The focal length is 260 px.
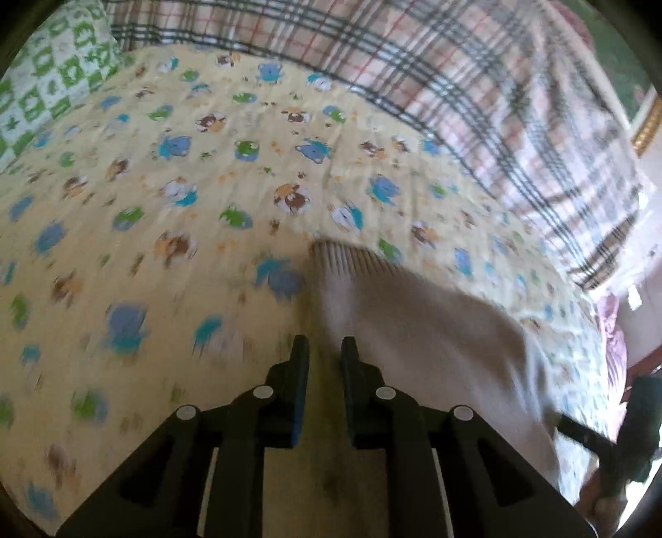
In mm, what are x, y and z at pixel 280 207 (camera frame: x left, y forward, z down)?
(35, 194, -56)

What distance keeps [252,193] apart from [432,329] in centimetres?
16.3

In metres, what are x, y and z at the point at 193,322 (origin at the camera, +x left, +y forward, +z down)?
(0.078, 0.135, 0.026)

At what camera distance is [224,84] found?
0.697 ft

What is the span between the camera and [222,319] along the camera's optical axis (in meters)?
0.14

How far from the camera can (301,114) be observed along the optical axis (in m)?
0.23

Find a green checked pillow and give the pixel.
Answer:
(50, 83)

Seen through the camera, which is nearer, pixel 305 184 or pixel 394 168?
pixel 305 184

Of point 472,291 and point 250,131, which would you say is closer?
point 250,131

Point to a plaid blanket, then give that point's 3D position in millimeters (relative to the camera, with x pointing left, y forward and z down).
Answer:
[476, 83], at (-200, 219, -259)

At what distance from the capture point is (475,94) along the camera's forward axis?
234 mm

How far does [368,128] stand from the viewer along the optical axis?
0.26m

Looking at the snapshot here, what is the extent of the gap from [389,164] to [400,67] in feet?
0.48

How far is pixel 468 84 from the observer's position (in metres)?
0.22

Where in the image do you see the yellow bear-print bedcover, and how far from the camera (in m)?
(166,199), 0.164 m

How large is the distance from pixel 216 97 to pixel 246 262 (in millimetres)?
201

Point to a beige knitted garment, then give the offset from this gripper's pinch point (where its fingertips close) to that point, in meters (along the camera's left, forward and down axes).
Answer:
(418, 331), offset (-0.053, 0.005, -0.005)

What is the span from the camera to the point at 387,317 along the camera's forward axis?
0.456 ft

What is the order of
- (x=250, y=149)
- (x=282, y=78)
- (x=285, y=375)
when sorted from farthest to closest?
1. (x=282, y=78)
2. (x=250, y=149)
3. (x=285, y=375)

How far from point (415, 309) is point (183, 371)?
0.14 metres

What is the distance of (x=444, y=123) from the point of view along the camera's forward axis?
0.932ft
